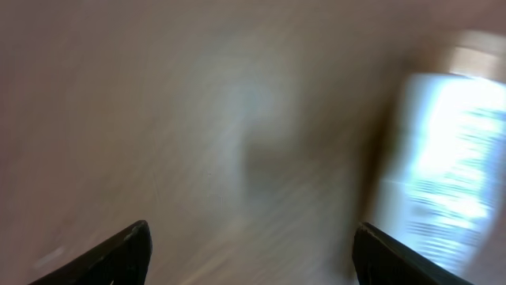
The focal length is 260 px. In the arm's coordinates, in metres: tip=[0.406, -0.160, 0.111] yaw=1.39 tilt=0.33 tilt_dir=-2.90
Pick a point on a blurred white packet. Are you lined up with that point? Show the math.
Blurred white packet: pixel (443, 165)
Spot straight below the gripper: (270, 166)
Gap right in the picture ≈ 0.111 m
Gap up in the picture ≈ 0.012 m
Picture right, in the arm's axes = (cos(yaw), sin(yaw)) = (cos(1.39), sin(1.39)) = (0.180, 0.984)
Picture up, in the arm's axes = (-sin(yaw), cos(yaw)) = (-0.984, 0.180)
Move = gap right × picture right + gap up × picture up = 0.111 × (0.180, 0.984) + 0.012 × (-0.984, 0.180) = (0.008, 0.111) m
New position = tip + move = (0.406, -0.160) + (0.008, 0.111) = (0.414, -0.049) m
Distance to move = √(0.008² + 0.111²) = 0.111 m
Lined up (within 0.02 m)? 0.111 ≥ 0.02, so no
